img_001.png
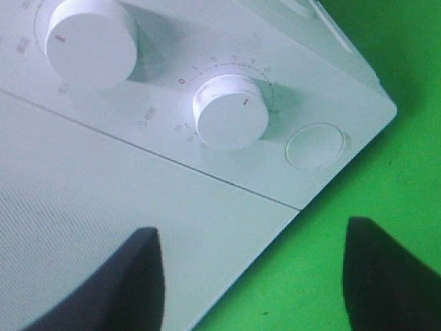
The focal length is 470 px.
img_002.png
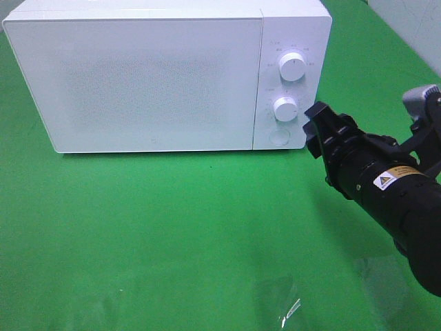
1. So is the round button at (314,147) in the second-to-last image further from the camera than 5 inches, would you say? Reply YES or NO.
YES.
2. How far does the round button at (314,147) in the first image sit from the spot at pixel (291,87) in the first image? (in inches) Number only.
1.7
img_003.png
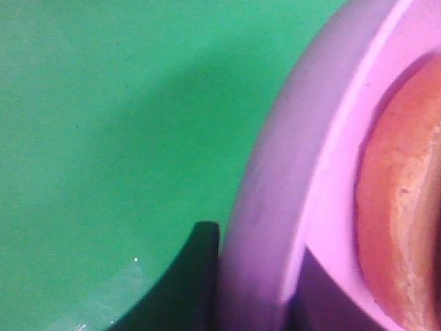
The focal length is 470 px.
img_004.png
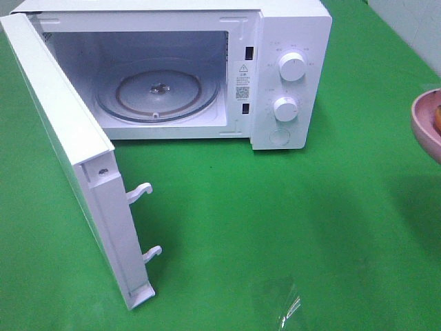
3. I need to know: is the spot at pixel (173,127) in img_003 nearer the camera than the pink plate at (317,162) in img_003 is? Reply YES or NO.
NO.
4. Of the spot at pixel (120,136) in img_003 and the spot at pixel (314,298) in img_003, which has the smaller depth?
spot at pixel (314,298) in img_003
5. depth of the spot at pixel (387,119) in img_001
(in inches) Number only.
10.3
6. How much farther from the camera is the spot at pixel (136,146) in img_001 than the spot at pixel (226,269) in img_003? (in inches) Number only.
6.0
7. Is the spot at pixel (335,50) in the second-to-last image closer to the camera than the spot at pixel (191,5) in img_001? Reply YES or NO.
YES.
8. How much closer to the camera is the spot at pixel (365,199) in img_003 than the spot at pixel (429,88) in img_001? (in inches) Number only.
4.0
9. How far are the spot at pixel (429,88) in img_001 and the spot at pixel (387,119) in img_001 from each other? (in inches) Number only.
1.1
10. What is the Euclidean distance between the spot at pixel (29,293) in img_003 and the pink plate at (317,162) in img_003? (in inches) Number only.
8.8
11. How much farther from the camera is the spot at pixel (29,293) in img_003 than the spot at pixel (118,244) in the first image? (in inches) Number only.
6.3
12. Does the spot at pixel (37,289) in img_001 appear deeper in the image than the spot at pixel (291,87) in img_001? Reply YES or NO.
YES.
